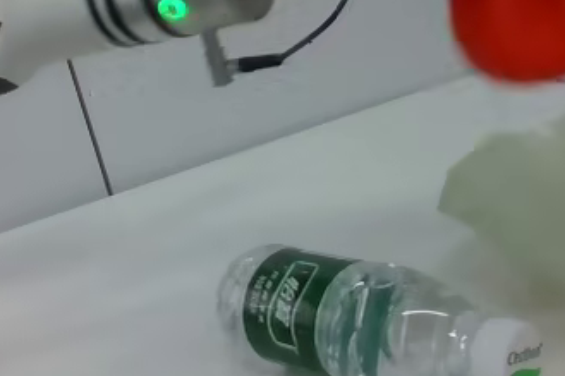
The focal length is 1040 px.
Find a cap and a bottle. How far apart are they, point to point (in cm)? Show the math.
Cap: at (505, 347), depth ~ 42.8 cm
Bottle: at (380, 328), depth ~ 46.4 cm
Difference in the image plane ~ 4.9 cm
Depth difference = 46.4 - 42.8 = 3.6 cm
Straight-line distance = sqrt(difference in the image plane**2 + depth difference**2) = sqrt(4.9**2 + 3.6**2) = 6.1 cm
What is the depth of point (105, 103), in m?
0.941
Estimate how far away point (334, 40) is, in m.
1.010
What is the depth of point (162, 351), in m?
0.595
